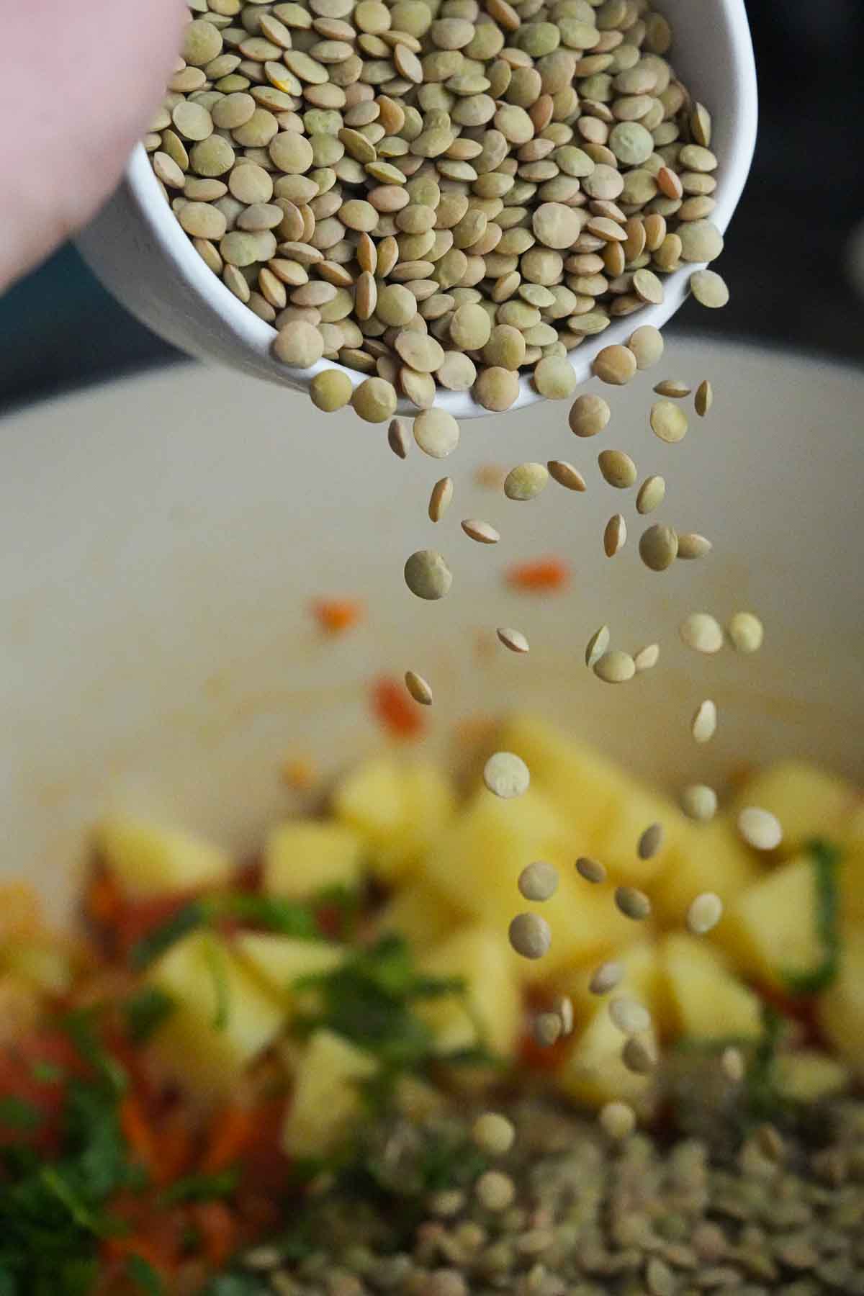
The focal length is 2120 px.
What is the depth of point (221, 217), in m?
0.23
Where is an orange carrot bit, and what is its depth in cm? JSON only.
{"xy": [147, 1142], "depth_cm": 30.3}
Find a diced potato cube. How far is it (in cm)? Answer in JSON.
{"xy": [499, 867], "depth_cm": 30.9}
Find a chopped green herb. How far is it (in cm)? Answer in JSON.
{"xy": [227, 910], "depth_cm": 31.9}
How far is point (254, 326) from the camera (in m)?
0.23
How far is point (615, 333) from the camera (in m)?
0.24
